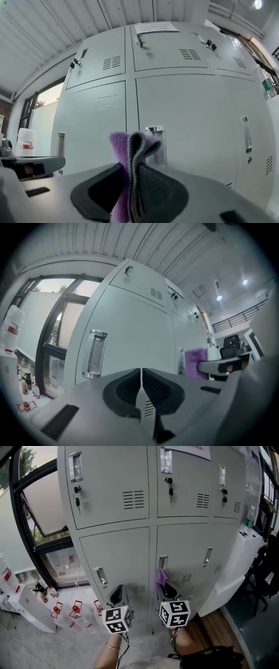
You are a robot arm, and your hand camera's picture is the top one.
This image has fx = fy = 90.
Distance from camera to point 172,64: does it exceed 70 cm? No
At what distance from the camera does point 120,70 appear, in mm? About 273 mm
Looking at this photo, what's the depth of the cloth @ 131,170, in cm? About 9.0 cm
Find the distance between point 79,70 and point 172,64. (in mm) About 365 mm
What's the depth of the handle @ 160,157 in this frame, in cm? About 17.3 cm
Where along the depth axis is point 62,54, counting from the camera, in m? About 1.119 m
